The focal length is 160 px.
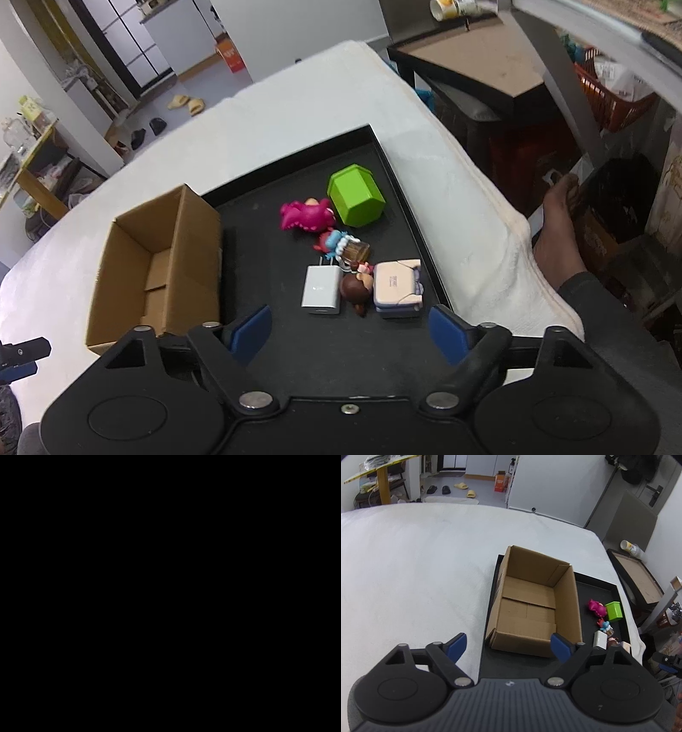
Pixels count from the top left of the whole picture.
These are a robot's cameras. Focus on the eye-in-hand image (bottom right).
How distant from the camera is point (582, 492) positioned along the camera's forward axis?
119.1 cm

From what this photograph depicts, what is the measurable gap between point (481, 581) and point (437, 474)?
288.0 cm

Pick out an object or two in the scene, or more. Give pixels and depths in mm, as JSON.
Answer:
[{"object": "white cover", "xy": [415, 565], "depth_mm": 361}, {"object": "black tray", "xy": [597, 585], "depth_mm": 440}]

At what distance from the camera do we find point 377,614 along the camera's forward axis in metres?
0.27

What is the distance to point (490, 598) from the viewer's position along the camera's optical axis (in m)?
0.34

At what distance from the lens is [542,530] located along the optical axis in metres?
0.57

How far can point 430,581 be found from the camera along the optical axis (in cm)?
34.5

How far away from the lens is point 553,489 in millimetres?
1233

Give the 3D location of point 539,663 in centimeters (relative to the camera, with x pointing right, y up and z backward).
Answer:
(5.9, -12.7, -29.0)

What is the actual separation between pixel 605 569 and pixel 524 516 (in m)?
0.39

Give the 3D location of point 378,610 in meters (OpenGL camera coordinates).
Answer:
(-0.300, -0.027, -0.273)

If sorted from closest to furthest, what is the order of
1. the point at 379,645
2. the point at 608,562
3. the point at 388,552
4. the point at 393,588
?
1. the point at 379,645
2. the point at 393,588
3. the point at 388,552
4. the point at 608,562

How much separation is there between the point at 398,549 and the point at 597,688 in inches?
20.86

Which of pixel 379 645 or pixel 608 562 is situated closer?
pixel 379 645

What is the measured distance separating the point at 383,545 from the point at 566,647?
1.864 ft

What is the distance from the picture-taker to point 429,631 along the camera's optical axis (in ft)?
0.92

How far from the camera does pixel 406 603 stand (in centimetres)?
30.0

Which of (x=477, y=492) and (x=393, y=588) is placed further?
(x=477, y=492)
